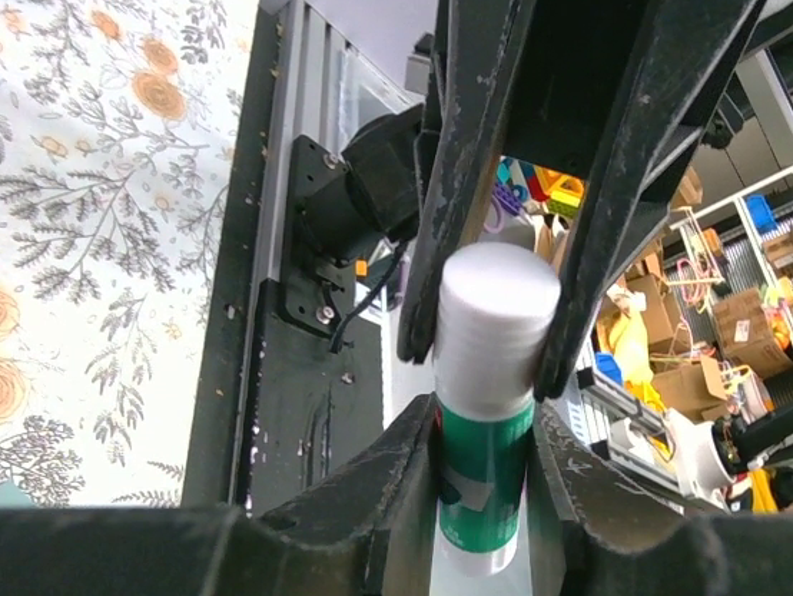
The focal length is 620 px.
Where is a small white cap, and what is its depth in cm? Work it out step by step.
Pixel: (497, 281)
Opposite edges: (467, 416), (510, 246)
Span in the image = sqrt((510 - 467)**2 + (416 - 246)**2) = 175 px
Real span ~ 3.0 cm
Depth = focal length * real span / span in the image = 620 * 3.0 / 175 = 10.6 cm
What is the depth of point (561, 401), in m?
0.80
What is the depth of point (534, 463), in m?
0.11
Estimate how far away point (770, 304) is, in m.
3.69
